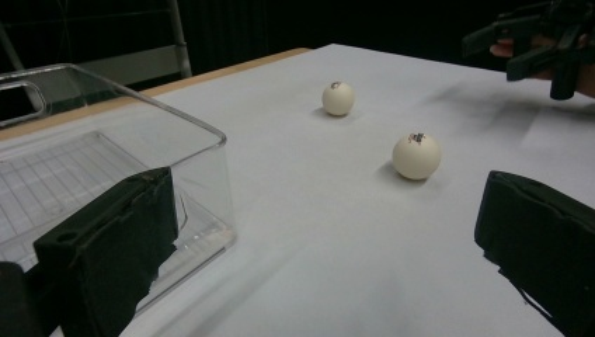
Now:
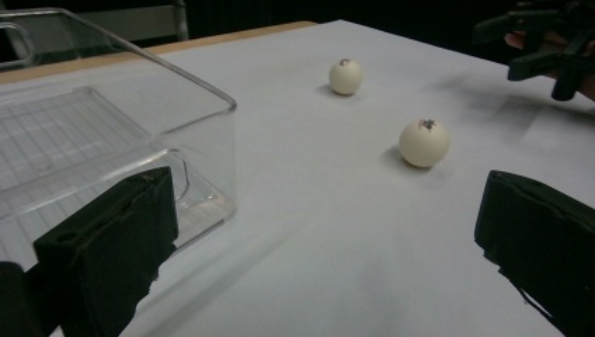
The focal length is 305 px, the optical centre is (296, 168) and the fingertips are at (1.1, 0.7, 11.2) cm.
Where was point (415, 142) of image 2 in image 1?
[407, 156]
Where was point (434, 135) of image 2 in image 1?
[424, 148]
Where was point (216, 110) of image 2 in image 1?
[209, 144]
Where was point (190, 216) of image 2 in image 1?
[193, 246]
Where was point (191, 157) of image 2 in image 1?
[191, 190]
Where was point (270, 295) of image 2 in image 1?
[272, 317]
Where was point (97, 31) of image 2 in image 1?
[100, 80]
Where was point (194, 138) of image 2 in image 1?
[192, 171]
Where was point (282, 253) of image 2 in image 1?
[283, 275]
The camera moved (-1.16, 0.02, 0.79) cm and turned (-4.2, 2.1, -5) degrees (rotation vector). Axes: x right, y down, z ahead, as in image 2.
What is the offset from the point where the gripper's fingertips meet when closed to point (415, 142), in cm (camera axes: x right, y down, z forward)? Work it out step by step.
Match in image 1: (407, 156)
Lens distortion: small
Corrected for the turn = (407, 156) rotated by (4.2, -2.1, 5) degrees = (397, 143)
Parallax in x = 397 - 415 = -18 px
Pixels from centre = 397 - 296 = 101 px
Depth = (focal length × move right - pixels from centre × move ahead) / parallax = (305 × (-1.16) - 101 × 0.79) / (-18) = (-353.8 - 79.79) / (-18) = -433.59 / (-18) = 24.1 cm
Right of the camera = (x - centre x) × depth / focal length = (415 - 296) × 24.1 / 305 = 9.4 cm
Down from the camera = (y - centre y) × depth / focal length = (142 - 168) × 24.1 / 305 = -2.1 cm
From the fingertips = (right, down, depth) - fingertips = (9.4, -2.1, 24.1) - (1.1, 0.7, 11.2) = (8.3, -2.8, 12.9) cm
Is that point where the fingertips would close? no
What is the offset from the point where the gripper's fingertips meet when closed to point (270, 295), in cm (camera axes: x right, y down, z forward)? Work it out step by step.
Match in image 1: (272, 317)
Lens distortion: small
Corrected for the turn = (272, 317) rotated by (4.2, -2.1, 5) degrees = (250, 288)
Parallax in x = 250 - 270 = -20 px
Pixels from centre = 250 - 296 = -46 px
Depth = (focal length × move right - pixels from centre × move ahead) / parallax = (305 × (-1.16) - (-46) × 0.79) / (-20) = (-353.8 - (-36.34)) / (-20) = -317.46 / (-20) = 15.9 cm
Right of the camera = (x - centre x) × depth / focal length = (270 - 296) × 15.9 / 305 = -1.4 cm
Down from the camera = (y - centre y) × depth / focal length = (295 - 168) × 15.9 / 305 = 6.6 cm
From the fingertips = (right, down, depth) - fingertips = (-1.4, 6.6, 15.9) - (1.1, 0.7, 11.2) = (-2.5, 5.9, 4.7) cm
Is that point where the fingertips would close? no
